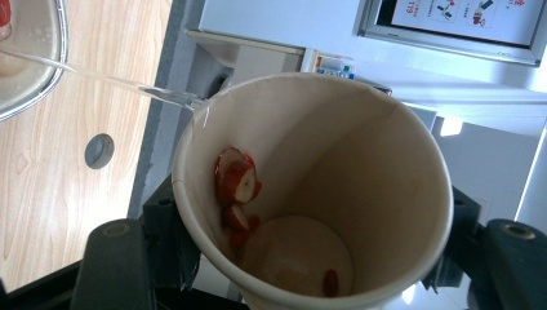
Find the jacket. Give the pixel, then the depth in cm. Not in view
If I'm looking through this camera, how far away is the spot at pixel [272, 162]? In cm, please. No need to be exact. Digits only. 13
